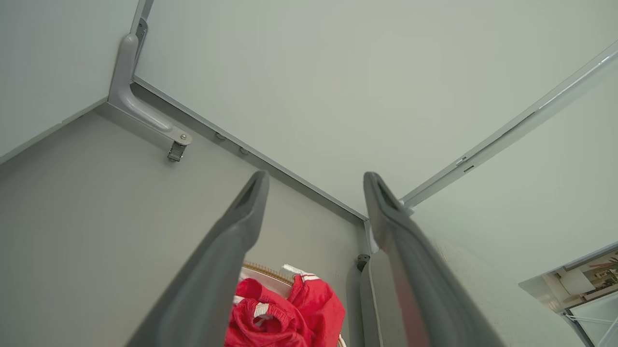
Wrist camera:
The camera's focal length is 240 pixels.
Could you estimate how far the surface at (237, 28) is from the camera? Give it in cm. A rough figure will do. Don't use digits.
Fifty-six centimetres

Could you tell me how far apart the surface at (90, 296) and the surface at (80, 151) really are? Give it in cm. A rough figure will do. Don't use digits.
Thirty-two centimetres

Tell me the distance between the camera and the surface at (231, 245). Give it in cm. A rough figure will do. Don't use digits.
Seven centimetres

